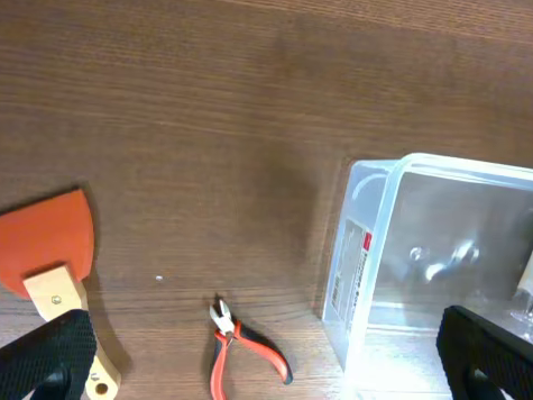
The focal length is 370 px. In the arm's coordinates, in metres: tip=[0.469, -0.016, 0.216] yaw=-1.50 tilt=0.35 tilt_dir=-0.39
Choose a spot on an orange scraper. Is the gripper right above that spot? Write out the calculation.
Orange scraper: pixel (29, 244)
Going straight down, the gripper lands at: (225, 200)
Error right in the image ≈ -0.157 m
Error up in the image ≈ -0.033 m
Image right, in the arm's axes = (cos(yaw), sin(yaw)) = (cos(-1.50), sin(-1.50)) = (0.071, -0.997)
Image up, in the arm's axes = (-sin(yaw), cos(yaw)) = (0.997, 0.071)
Move = error right · image right + error up · image up = -0.157 · (0.071, -0.997) + (-0.033) · (0.997, 0.071) = (-0.044, 0.154) m
Goal = tip + move = (0.469, -0.016) + (-0.044, 0.154) = (0.425, 0.138) m
Distance to move = √((-0.044)² + 0.154²) = 0.160 m
Lined up (within 0.02 m)? 0.160 ≥ 0.02, so no
